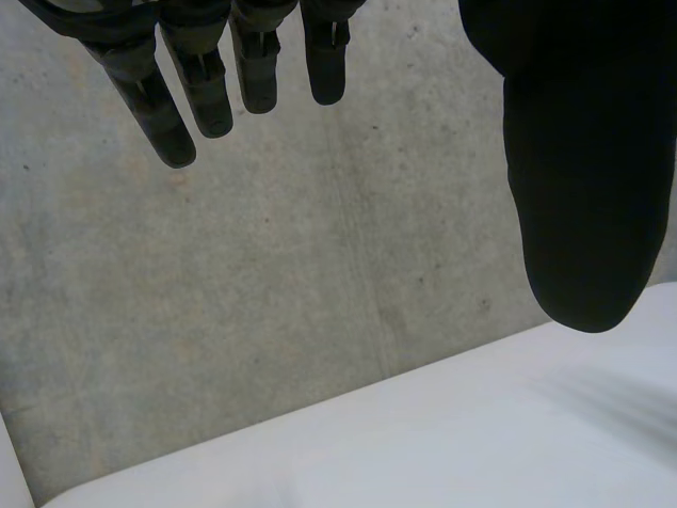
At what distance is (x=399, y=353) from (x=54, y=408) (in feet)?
1.784

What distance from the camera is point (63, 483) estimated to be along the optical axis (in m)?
0.618

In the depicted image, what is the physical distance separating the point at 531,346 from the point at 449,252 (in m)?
0.213

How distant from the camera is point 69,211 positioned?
0.603 m

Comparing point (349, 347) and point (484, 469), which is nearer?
point (484, 469)

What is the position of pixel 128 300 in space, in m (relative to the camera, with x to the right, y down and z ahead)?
(-0.316, 0.070, 0.628)

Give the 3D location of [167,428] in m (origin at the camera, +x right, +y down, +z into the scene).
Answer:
(-0.268, 0.274, 0.651)

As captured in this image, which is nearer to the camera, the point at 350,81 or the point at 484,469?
the point at 484,469

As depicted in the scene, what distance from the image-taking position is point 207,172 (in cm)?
64.5

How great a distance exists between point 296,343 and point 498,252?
0.404 m

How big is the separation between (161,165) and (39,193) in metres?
0.170

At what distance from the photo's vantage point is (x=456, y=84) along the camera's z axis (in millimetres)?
736

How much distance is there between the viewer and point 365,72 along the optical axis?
0.695m

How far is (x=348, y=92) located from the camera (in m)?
0.691

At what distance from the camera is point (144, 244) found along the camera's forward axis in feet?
2.063

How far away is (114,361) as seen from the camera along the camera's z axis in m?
0.628
